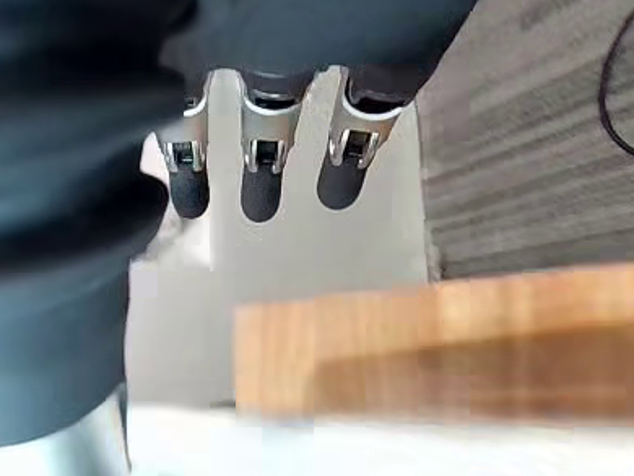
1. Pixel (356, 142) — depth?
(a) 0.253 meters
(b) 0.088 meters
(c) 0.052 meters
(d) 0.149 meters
(d)
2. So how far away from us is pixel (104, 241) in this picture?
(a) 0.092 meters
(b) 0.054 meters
(b)
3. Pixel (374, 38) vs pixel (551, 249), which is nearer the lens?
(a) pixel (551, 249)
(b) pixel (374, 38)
(b)
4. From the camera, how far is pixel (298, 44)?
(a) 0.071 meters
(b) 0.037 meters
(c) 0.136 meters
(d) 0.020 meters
(a)
